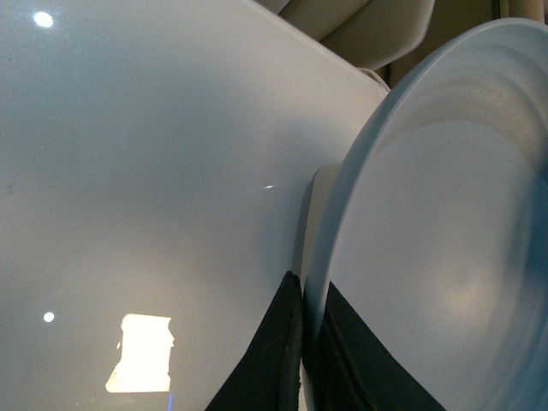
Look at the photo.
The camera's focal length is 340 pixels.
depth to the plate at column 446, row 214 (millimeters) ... 143
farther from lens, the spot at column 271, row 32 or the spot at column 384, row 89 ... spot at column 384, row 89
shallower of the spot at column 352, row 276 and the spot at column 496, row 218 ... spot at column 352, row 276
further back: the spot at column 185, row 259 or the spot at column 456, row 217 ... spot at column 185, row 259
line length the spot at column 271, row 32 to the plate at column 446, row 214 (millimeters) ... 448
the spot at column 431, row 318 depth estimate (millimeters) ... 145
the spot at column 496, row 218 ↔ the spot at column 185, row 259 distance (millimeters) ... 311
